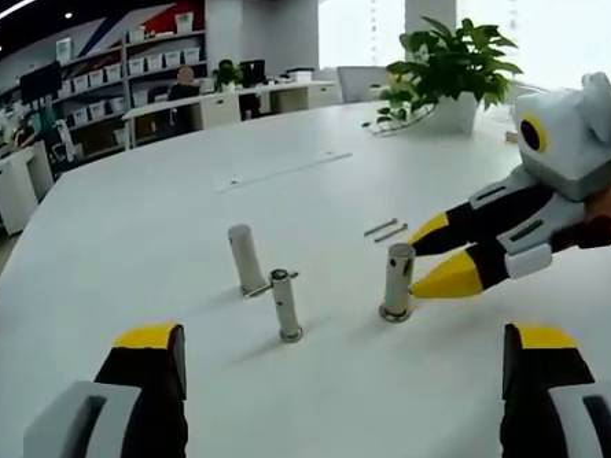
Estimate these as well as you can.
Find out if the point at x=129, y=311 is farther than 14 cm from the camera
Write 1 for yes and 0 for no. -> 1
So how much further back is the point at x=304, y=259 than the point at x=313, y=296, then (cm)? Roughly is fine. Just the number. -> 5
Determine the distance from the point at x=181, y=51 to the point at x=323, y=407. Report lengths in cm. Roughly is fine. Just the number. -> 561
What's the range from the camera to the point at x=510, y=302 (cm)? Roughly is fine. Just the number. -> 21
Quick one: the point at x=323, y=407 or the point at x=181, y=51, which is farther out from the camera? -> point at x=181, y=51
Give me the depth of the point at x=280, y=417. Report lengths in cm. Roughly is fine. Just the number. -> 16
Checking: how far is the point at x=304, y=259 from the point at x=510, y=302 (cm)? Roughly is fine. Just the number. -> 21
